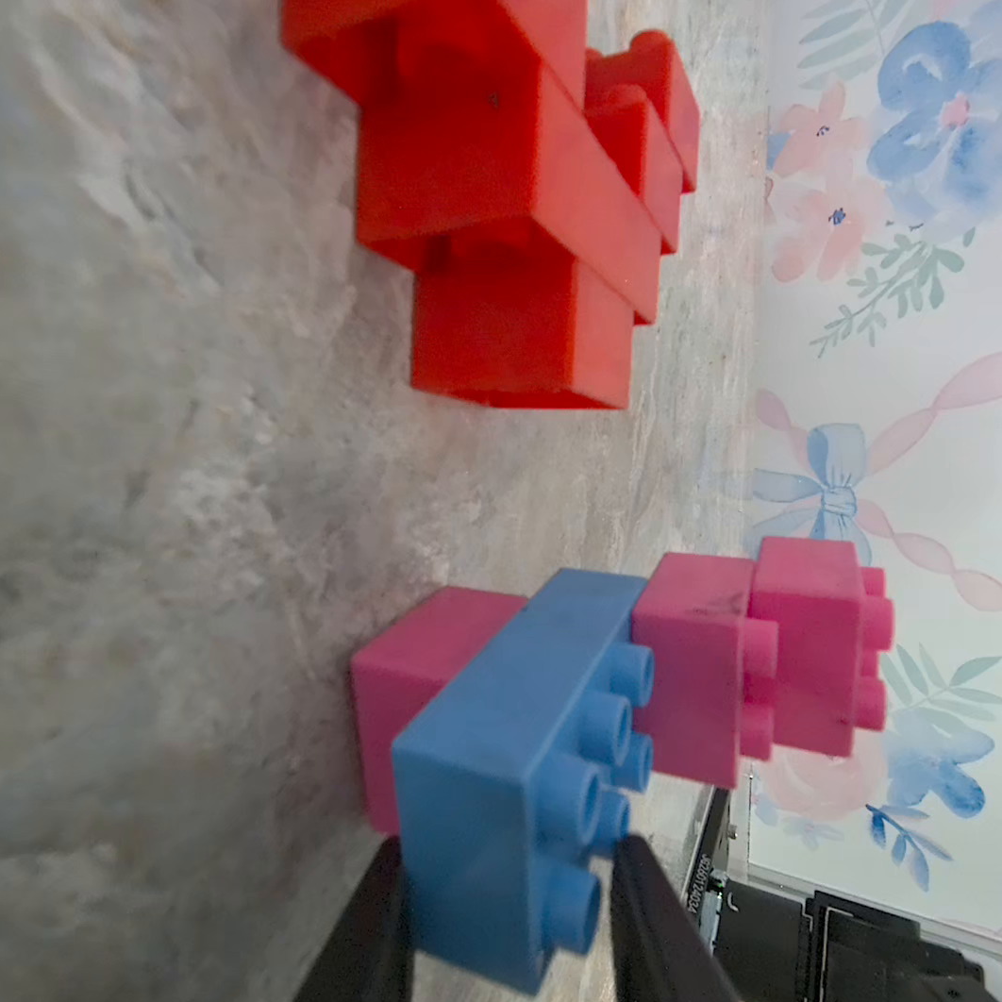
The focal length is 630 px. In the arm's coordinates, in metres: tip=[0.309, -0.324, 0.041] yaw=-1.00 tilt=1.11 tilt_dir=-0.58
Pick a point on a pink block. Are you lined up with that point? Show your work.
Pink block: pixel (416, 658)
Spot straight below the gripper: (384, 814)
Gap right in the picture ≈ -0.001 m
Gap up in the picture ≈ 0.027 m
Picture right, in the arm's axes = (cos(yaw), sin(yaw)) = (cos(-1.00), sin(-1.00)) = (0.540, -0.841)
Picture up, in the arm's axes = (-sin(yaw), cos(yaw)) = (0.841, 0.540)
Move = gap right · picture right + gap up · picture up = -0.001 · (0.540, -0.841) + 0.027 · (0.841, 0.540) = (0.022, 0.015) m
New position = tip + move = (0.309, -0.324) + (0.022, 0.015) = (0.331, -0.309) m
Length of the move = √(0.022² + 0.015²) = 0.027 m
Lined up (within 0.02 m)? 0.027 ≥ 0.02, so no
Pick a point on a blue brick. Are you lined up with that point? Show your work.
Blue brick: pixel (517, 752)
Spot straight below the gripper: (384, 814)
Gap right in the picture ≈ -0.015 m, ignoring height (the point only appears right of the landing spot because of the viewpoint)
Gap up in the picture ≈ 0.024 m
Picture right, in the arm's axes = (cos(yaw), sin(yaw)) = (cos(-1.00), sin(-1.00)) = (0.540, -0.841)
Picture up, in the arm's axes = (-sin(yaw), cos(yaw)) = (0.841, 0.540)
Move = gap right · picture right + gap up · picture up = -0.015 · (0.540, -0.841) + 0.024 · (0.841, 0.540) = (0.012, 0.026) m
New position = tip + move = (0.309, -0.324) + (0.012, 0.026) = (0.321, -0.298) m
Length of the move = √(0.012² + 0.026²) = 0.029 m
Lined up (within 0.02 m)? 0.029 ≥ 0.02, so no
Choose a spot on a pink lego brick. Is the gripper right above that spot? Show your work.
Pink lego brick: pixel (825, 602)
Spot straight below the gripper: (384, 814)
Gap right in the picture ≈ 0.043 m
Gap up in the picture ≈ 0.032 m
Picture right, in the arm's axes = (cos(yaw), sin(yaw)) = (cos(-1.00), sin(-1.00)) = (0.540, -0.841)
Picture up, in the arm's axes = (-sin(yaw), cos(yaw)) = (0.841, 0.540)
Move = gap right · picture right + gap up · picture up = 0.043 · (0.540, -0.841) + 0.032 · (0.841, 0.540) = (0.050, -0.019) m
New position = tip + move = (0.309, -0.324) + (0.050, -0.019) = (0.359, -0.343) m
Length of the move = √(0.050² + (-0.019)²) = 0.053 m
Lined up (within 0.02 m)? 0.053 ≥ 0.02, so no
